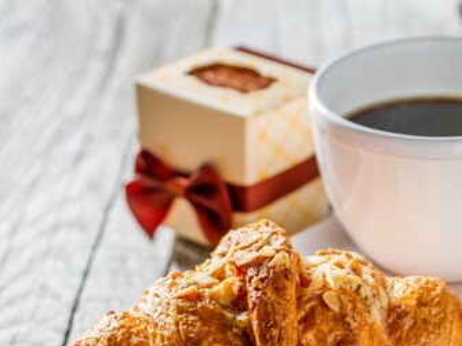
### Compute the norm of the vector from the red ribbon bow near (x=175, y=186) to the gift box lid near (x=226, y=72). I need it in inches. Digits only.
2.1

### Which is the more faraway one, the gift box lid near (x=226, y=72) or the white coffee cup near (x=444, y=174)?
gift box lid

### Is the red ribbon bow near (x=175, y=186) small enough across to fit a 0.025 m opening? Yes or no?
No

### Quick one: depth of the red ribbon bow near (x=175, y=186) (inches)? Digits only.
28.5

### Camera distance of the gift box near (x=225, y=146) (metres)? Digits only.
0.708

